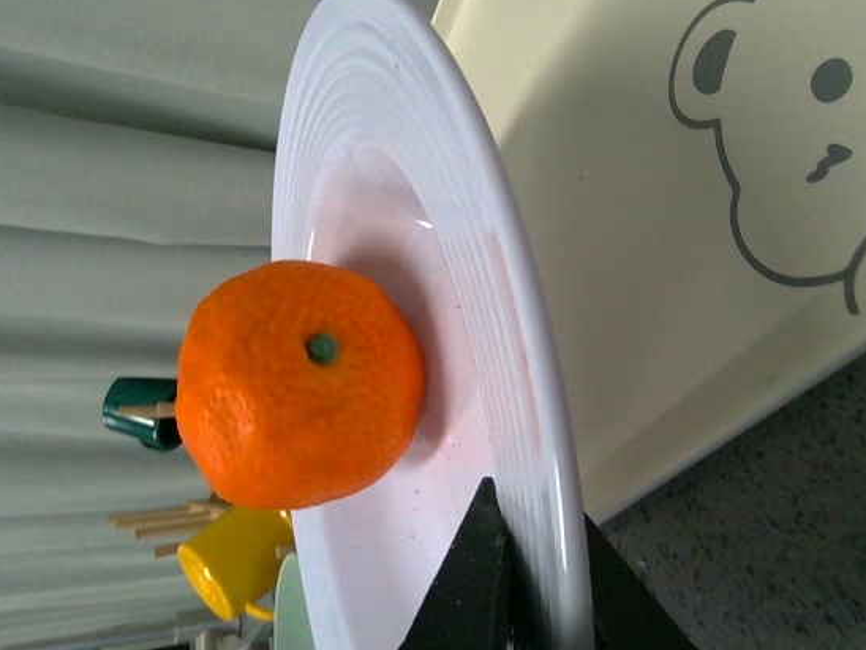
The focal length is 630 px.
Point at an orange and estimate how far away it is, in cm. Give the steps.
Pixel: (301, 381)
Opposite edges: (179, 385), (424, 385)
Apparent size = 424 - 179 = 245 px
Actual size ≈ 5.9 cm
Distance from the camera = focal length · actual size / apparent size = 630 · 5.9 / 245 = 15.2 cm
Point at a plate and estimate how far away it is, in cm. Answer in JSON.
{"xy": [392, 188], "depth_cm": 15.5}
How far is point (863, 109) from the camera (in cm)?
12.7
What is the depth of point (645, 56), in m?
0.19
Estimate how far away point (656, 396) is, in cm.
18.0
